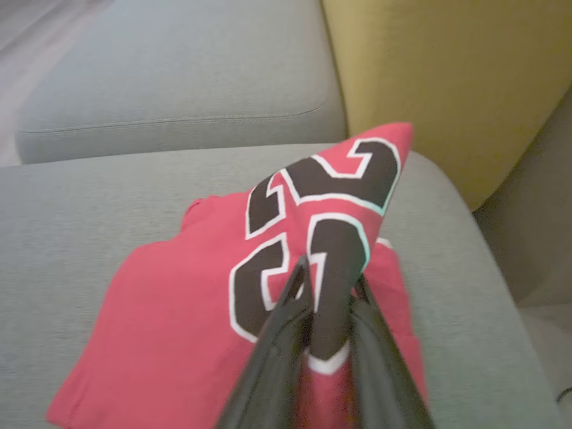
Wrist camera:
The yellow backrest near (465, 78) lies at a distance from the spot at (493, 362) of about 0.33 meters.
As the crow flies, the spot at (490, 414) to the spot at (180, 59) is 0.67 meters.
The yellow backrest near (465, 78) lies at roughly 0.35 meters from the camera.
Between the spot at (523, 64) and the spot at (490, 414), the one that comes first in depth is the spot at (490, 414).
